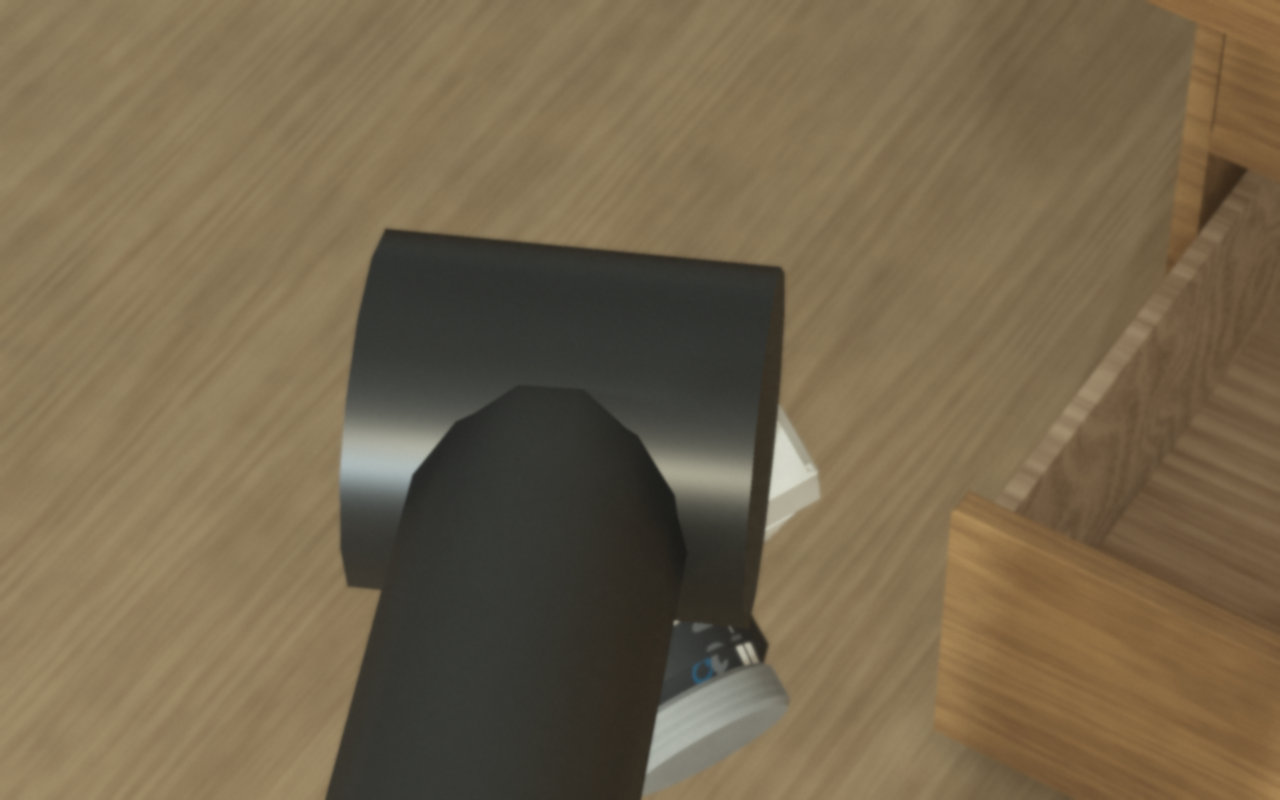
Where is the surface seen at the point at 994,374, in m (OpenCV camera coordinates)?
(0.140, -0.010, 1.804)

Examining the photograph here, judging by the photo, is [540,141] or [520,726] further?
[540,141]

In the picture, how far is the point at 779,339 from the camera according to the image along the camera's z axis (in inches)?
46.53

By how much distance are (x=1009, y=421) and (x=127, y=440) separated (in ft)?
1.129

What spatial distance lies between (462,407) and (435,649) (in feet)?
0.310

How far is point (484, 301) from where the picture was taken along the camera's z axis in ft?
3.726

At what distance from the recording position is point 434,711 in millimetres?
1028

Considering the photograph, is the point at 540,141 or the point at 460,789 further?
the point at 540,141

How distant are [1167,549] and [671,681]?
0.391 m

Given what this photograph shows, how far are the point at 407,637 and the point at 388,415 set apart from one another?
0.283 ft

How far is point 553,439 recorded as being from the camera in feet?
3.633

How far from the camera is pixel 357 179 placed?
6.153 feet

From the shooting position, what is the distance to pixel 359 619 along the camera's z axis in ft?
5.644

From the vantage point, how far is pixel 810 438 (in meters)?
1.782

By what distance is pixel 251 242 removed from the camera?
1851 mm

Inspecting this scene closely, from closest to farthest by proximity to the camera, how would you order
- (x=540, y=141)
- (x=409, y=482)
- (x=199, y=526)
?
(x=409, y=482) < (x=199, y=526) < (x=540, y=141)

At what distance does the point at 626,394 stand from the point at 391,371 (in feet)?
0.192

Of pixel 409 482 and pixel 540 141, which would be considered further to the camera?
pixel 540 141

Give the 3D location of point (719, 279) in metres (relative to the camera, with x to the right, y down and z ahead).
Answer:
(0.020, -0.030, 1.146)

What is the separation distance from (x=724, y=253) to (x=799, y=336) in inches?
2.13

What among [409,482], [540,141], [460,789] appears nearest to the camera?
[460,789]

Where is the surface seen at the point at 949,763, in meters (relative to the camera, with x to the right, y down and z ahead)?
(0.113, 0.133, 1.676)

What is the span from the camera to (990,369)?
71.11 inches
